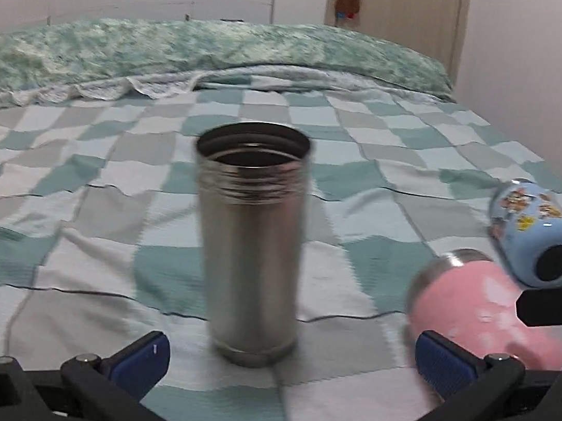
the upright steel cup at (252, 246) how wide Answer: 56 mm
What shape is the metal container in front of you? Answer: It is a tall cylinder with an open top.
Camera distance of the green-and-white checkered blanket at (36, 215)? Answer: 369 mm
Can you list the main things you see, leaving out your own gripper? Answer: Metal container, pink object, blue object, checkered bedspread, patterned green fabric
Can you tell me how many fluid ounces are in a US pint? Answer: 16 fluid ounces
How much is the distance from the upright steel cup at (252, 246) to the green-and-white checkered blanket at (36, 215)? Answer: 323 mm
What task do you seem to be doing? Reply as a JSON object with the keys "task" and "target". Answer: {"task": "reaching to grasp an object", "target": "upright metal container"}
